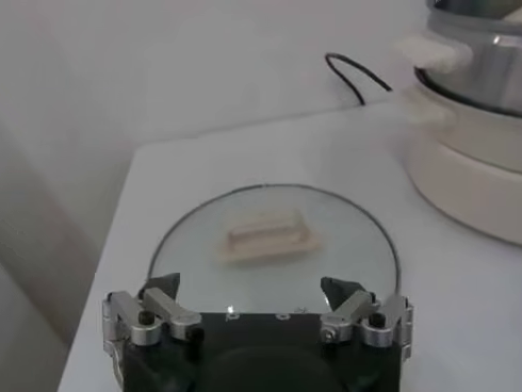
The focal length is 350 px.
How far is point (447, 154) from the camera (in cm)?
38.7
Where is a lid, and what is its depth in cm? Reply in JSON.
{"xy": [272, 237], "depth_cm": 38.3}
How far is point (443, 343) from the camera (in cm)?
30.7
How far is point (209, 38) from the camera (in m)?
0.594
